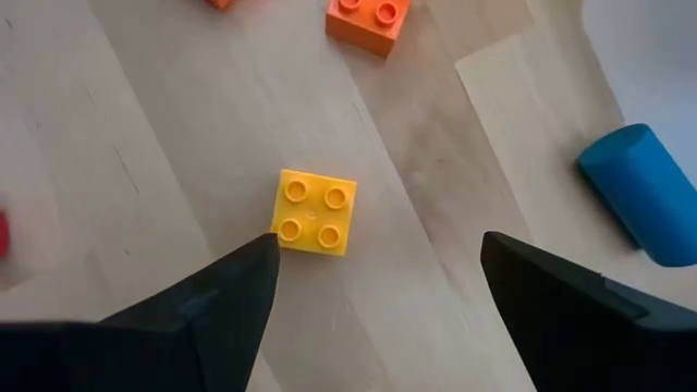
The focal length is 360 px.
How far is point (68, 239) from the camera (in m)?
0.16
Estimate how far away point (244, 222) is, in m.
0.16
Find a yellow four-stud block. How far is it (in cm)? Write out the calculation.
Location: (316, 212)
Opposite edges: (306, 252), (319, 174)
Apparent span = sqrt((319 - 306)^2 + (252 - 174)^2) = 79 px
Actual span: about 3.2 cm
Distance from the camera = focal length * actual span / apparent span = 360 * 3.2 / 79 = 14.6 cm
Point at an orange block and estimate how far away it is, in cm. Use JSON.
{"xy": [370, 22], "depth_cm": 14.9}
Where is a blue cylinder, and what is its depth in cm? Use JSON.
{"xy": [643, 191], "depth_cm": 15.4}
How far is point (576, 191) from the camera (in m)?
0.18
